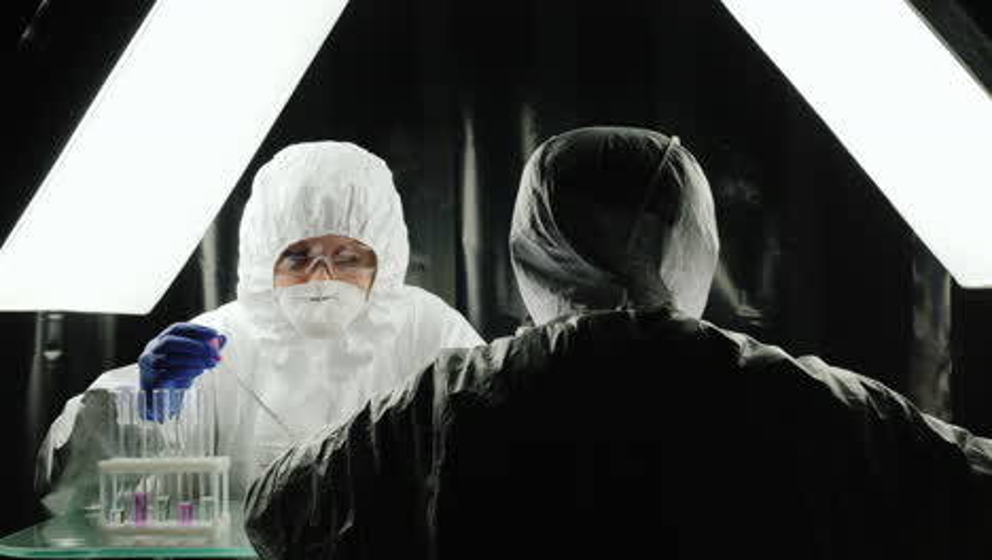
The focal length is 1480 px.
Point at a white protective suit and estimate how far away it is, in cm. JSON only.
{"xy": [270, 346], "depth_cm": 228.8}
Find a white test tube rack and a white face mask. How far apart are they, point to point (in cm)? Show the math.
White test tube rack: at (164, 471), depth ≈ 175.2 cm
White face mask: at (321, 306), depth ≈ 219.8 cm
Difference across the image ≈ 23.0 cm
Depth difference = 219.8 − 175.2 = 44.6 cm
Straight-line distance = √(difference across the image² + depth difference²) = √(23.0² + 44.6²) = 50.2 cm
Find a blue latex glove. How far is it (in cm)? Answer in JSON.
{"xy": [176, 361], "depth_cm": 185.0}
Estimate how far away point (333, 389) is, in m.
2.27
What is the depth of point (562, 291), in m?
1.54
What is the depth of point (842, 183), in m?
2.37
